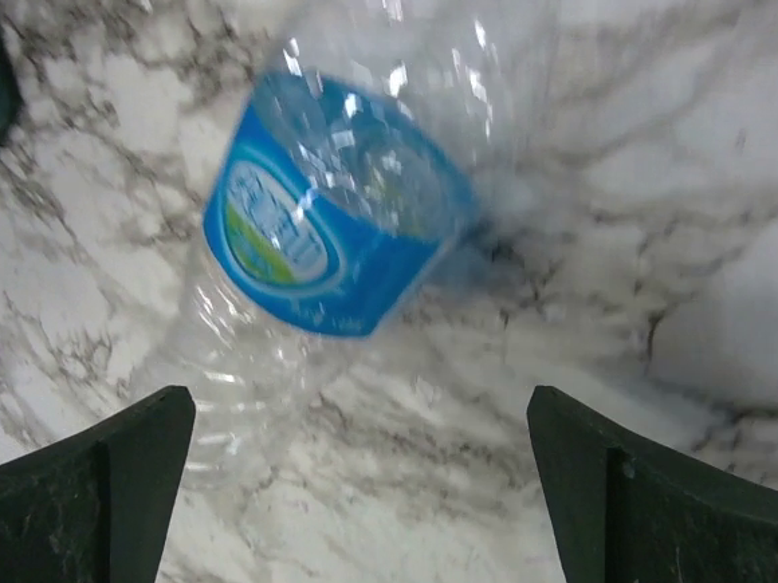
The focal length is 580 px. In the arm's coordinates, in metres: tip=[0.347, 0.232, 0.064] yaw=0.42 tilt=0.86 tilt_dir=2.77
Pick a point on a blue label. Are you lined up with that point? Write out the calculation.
Blue label: pixel (326, 268)
Spot straight below the gripper: (458, 346)
Error right in the picture ≈ -0.002 m
Error up in the picture ≈ 0.035 m
Picture right, in the arm's axes = (cos(yaw), sin(yaw)) = (cos(0.42), sin(0.42)) = (0.913, 0.408)
Picture up, in the arm's axes = (-sin(yaw), cos(yaw)) = (-0.408, 0.913)
Move = error right × picture right + error up × picture up = -0.002 × (0.913, 0.408) + 0.035 × (-0.408, 0.913) = (-0.016, 0.031) m
Target = tip + move = (0.347, 0.232) + (-0.016, 0.031) = (0.331, 0.263) m
Distance to move = √((-0.016)² + 0.031²) = 0.035 m
Lined up (within 0.02 m)? 0.035 ≥ 0.02, so no
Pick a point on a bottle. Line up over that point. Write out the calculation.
Bottle: pixel (416, 133)
Spot straight below the gripper: (458, 346)
Error right in the picture ≈ 0.008 m (measured parallel to the ground, though from here the point appears left of the landing spot)
Error up in the picture ≈ 0.064 m
Picture right, in the arm's axes = (cos(yaw), sin(yaw)) = (cos(0.42), sin(0.42)) = (0.913, 0.408)
Picture up, in the arm's axes = (-sin(yaw), cos(yaw)) = (-0.408, 0.913)
Move = error right × picture right + error up × picture up = 0.008 × (0.913, 0.408) + 0.064 × (-0.408, 0.913) = (-0.019, 0.062) m
Target = tip + move = (0.347, 0.232) + (-0.019, 0.062) = (0.328, 0.294) m
Distance to move = √((-0.019)² + 0.062²) = 0.065 m
Lined up before moving (within 0.02 m)? 0.065 ≥ 0.02, so no
